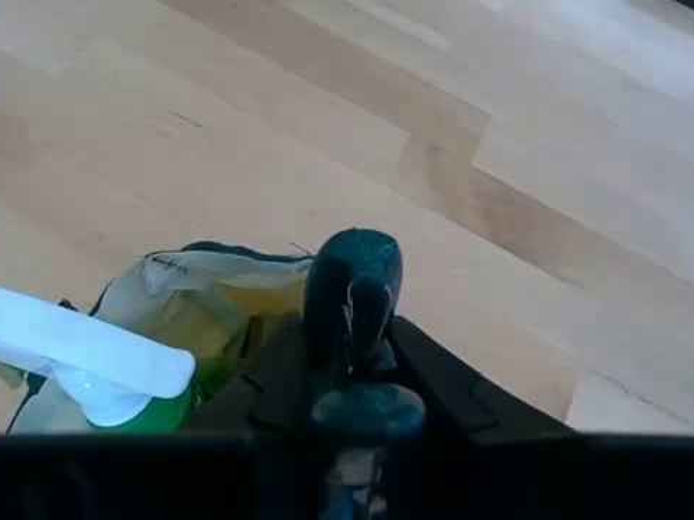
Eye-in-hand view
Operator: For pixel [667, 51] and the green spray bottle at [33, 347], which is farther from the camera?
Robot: pixel [667, 51]
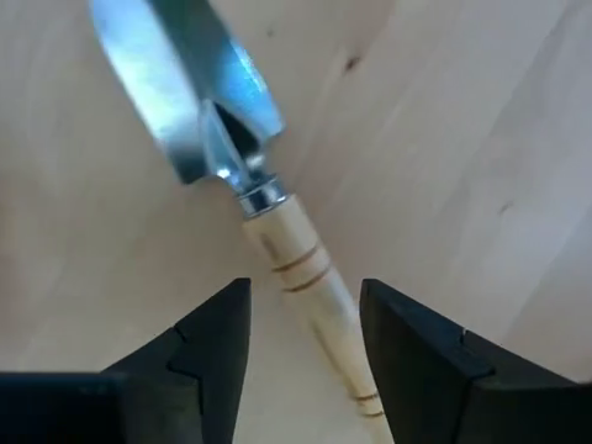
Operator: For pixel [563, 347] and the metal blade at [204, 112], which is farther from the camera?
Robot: pixel [563, 347]
